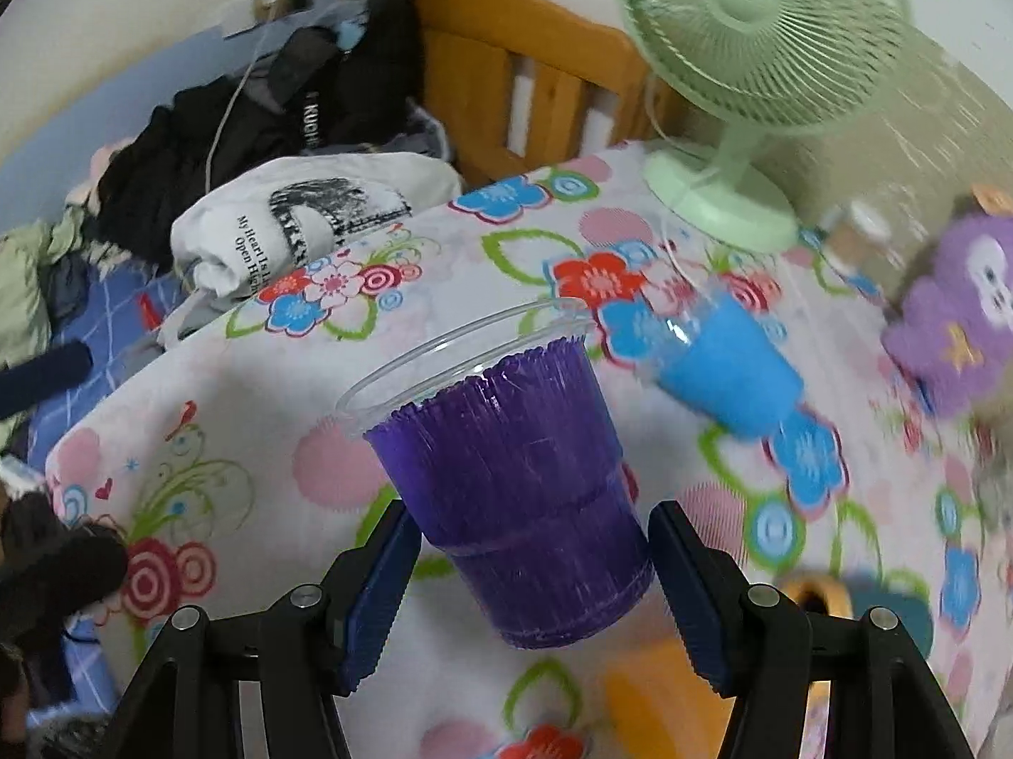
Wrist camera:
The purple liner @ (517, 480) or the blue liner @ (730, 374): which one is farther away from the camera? The blue liner.
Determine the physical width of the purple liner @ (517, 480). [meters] 0.049 meters.
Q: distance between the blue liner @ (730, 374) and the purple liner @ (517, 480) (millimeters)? 168 millimeters.
